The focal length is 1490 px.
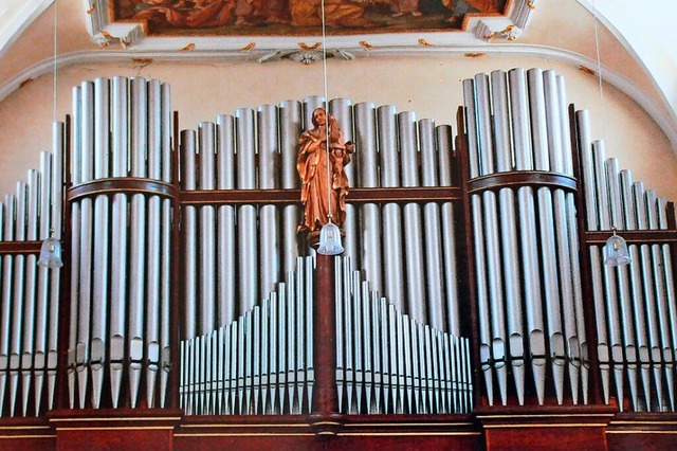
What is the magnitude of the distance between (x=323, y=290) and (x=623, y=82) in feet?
16.0

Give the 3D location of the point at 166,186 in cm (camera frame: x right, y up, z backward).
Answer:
(-178, 40, -1544)

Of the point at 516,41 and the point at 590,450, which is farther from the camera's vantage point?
the point at 516,41

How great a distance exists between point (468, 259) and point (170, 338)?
310 cm

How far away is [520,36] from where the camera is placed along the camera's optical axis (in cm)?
1766

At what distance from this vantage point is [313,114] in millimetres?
15680

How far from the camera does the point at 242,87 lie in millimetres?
17703

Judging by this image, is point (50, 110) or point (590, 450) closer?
point (590, 450)

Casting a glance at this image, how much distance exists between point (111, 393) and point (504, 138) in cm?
476

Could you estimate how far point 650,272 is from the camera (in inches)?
611

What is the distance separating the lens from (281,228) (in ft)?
51.0

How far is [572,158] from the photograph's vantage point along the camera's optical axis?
15.7 meters

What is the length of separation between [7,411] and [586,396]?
5.76 meters

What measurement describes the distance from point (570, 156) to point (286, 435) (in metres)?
4.15

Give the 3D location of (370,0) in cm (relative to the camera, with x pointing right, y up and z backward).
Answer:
(37, 259, -1722)

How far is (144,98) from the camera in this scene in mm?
15648

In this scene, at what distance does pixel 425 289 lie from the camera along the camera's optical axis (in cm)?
1524

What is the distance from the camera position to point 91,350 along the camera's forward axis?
14.8 meters

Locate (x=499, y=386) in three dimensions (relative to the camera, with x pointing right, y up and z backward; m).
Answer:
(1.58, -1.58, -14.63)

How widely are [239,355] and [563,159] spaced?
12.8ft
